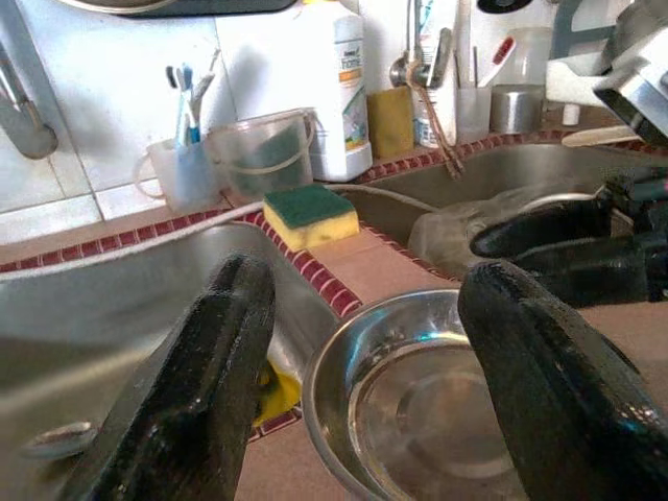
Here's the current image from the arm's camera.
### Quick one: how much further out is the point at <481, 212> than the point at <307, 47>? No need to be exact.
about 5 in

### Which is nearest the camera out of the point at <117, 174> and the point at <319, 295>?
the point at <319, 295>

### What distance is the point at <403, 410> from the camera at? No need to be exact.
about 8 in

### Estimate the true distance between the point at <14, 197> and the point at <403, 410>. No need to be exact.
about 20 in

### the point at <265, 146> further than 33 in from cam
nope

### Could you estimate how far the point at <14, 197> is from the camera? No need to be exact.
about 19 in

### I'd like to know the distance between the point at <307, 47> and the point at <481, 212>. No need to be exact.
about 13 in

